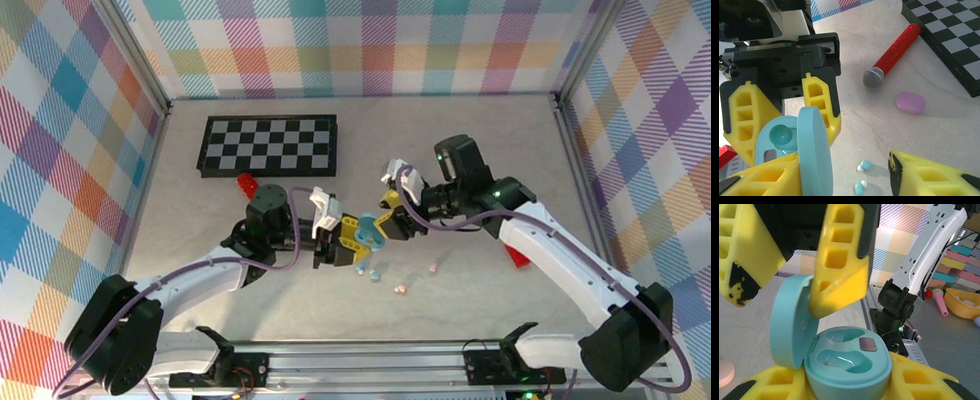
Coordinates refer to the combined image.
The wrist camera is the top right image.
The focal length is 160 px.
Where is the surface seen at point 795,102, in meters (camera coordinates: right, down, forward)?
(-0.138, 0.010, 0.428)

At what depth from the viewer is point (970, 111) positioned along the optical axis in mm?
322

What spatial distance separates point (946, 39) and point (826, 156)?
0.420 meters

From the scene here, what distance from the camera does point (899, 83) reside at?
39.2 cm

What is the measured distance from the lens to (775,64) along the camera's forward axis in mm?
131

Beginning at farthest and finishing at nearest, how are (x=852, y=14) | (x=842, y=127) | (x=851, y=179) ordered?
1. (x=852, y=14)
2. (x=842, y=127)
3. (x=851, y=179)

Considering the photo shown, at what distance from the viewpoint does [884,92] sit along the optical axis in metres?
0.386

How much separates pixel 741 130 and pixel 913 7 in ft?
1.737

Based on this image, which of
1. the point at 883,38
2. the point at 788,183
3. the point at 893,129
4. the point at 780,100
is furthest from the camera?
the point at 883,38

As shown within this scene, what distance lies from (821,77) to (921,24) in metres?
0.423

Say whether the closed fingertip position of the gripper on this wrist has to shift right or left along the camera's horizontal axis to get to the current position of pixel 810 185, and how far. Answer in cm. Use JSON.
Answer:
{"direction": "left", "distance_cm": 1.8}

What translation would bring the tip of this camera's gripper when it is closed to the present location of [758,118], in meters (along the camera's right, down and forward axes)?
(-0.065, -0.021, 0.020)

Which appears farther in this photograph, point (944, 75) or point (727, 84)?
point (944, 75)

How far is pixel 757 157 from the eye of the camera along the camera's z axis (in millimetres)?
105

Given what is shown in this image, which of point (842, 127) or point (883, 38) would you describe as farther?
point (883, 38)

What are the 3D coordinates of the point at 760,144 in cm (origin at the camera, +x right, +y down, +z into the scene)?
(-5.8, 3.1, 10.6)

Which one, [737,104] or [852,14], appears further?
[852,14]

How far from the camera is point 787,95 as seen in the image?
6.72 inches

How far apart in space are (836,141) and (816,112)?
27.3 centimetres

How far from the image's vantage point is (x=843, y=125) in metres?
0.365

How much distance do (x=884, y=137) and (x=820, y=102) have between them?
244mm

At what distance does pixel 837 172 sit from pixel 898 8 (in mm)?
549

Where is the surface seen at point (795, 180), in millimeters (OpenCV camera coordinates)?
(-22, 35, 68)

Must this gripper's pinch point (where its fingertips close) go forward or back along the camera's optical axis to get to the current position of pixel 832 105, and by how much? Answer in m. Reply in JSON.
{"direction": "forward", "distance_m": 0.026}

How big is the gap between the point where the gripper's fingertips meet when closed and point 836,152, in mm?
256

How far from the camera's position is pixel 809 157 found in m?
0.072

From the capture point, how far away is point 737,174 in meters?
0.064
